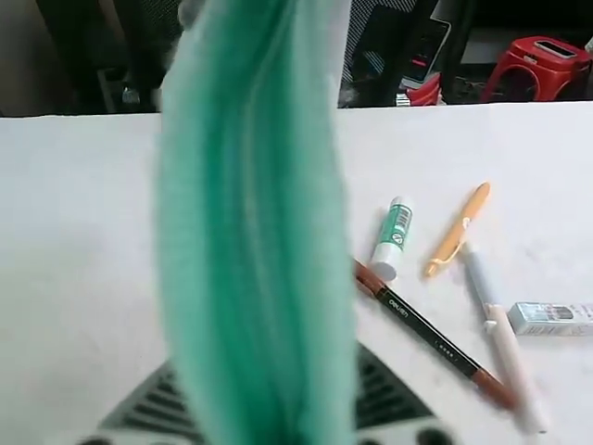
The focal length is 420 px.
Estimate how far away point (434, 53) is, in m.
1.237
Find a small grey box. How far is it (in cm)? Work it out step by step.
Position in the image: (551, 317)
Endpoints: (550, 303), (550, 335)
Span in pixels = 335 - 303 = 32 px
Physical span ≈ 2.1 cm
Depth = focal length · physical span / span in pixels = 420 · 2.1 / 32 = 27.6 cm
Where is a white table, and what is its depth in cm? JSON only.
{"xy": [83, 241], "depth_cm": 30.4}
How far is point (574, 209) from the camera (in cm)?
39.0
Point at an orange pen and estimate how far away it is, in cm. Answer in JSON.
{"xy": [457, 231], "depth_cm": 34.0}
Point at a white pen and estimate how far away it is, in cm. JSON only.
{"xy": [505, 357], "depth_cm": 26.0}
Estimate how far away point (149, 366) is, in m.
0.241
